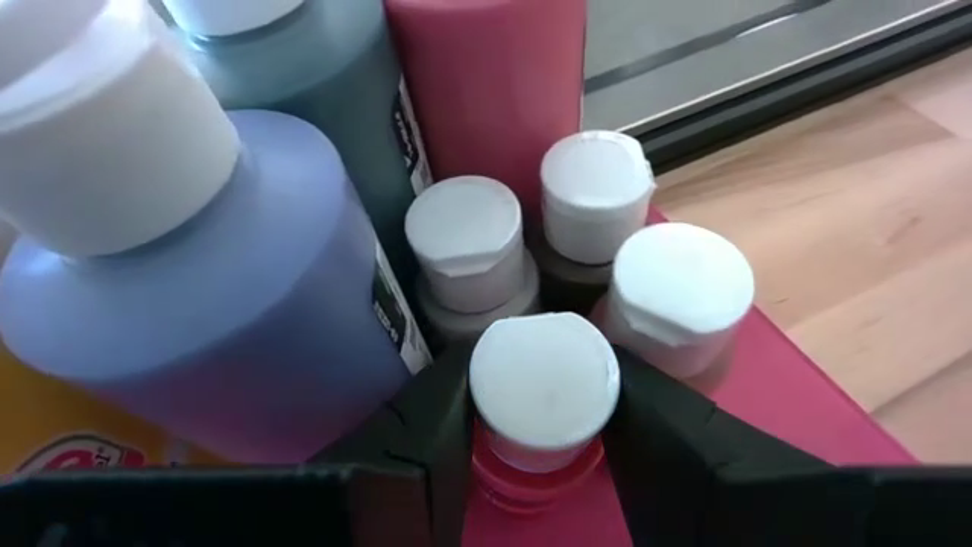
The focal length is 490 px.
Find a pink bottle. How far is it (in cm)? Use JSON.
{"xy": [491, 52], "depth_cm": 10.3}
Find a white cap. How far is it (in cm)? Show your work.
Location: (596, 169)
Edge pixels: (598, 131), (598, 263)
Size in pixels = 263 - 131 = 132 px
Physical size: about 3.3 cm
Distance = focal length * physical size / size in pixels = 490 * 3.3 / 132 = 12.2 cm
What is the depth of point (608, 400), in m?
0.081
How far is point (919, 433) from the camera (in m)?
0.167
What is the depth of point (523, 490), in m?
0.099
